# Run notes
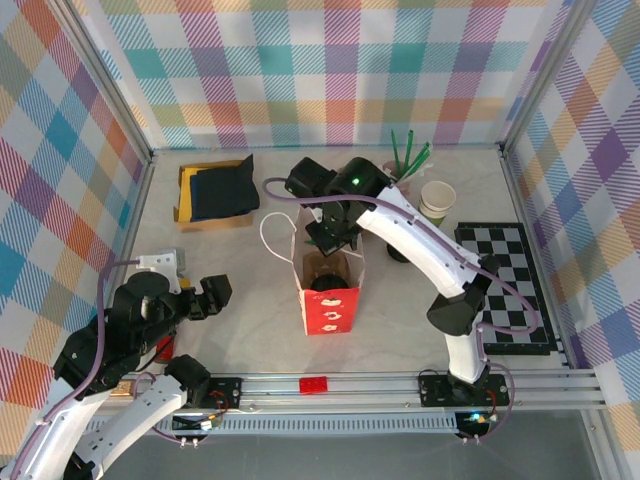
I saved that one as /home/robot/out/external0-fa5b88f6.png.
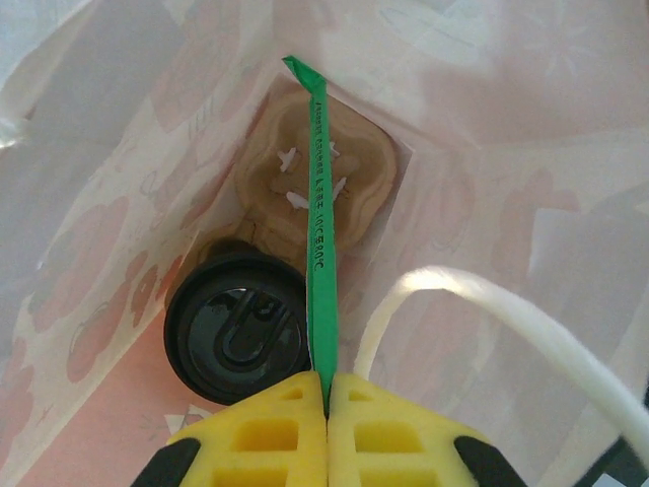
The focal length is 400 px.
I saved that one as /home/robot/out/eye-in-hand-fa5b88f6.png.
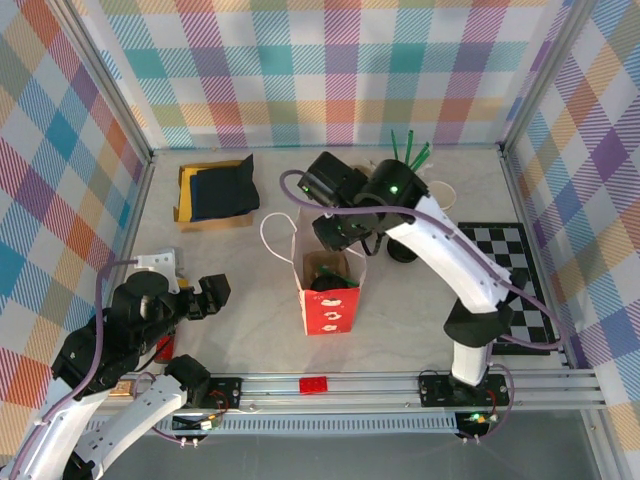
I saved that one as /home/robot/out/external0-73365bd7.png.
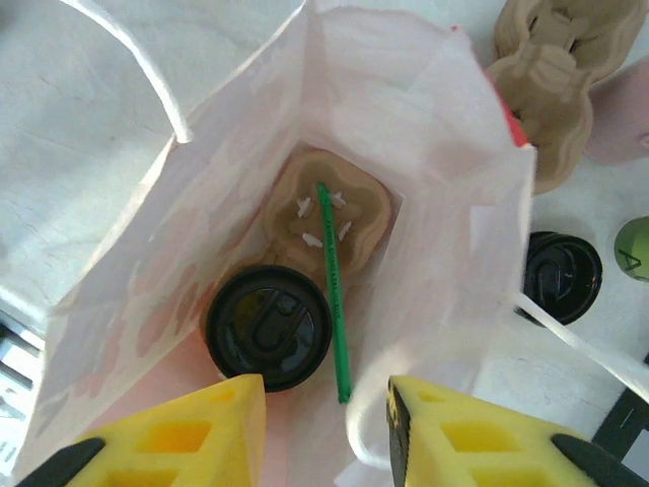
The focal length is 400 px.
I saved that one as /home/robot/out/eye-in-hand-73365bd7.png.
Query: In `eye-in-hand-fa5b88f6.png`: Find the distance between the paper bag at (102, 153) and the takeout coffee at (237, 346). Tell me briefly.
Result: Looks like 13.3 cm.
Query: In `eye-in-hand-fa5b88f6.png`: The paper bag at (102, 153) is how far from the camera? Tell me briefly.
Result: Depth: 10.9 cm.
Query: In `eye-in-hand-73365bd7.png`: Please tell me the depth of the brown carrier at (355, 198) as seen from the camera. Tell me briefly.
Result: Around 38.4 cm.
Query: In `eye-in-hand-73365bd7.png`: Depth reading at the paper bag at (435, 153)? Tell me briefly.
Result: I'd estimate 23.0 cm.
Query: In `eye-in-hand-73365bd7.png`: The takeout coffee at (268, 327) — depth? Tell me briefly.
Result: I'd estimate 27.1 cm.
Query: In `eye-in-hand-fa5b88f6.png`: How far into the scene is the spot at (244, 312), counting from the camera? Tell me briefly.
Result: I'd estimate 21.2 cm.
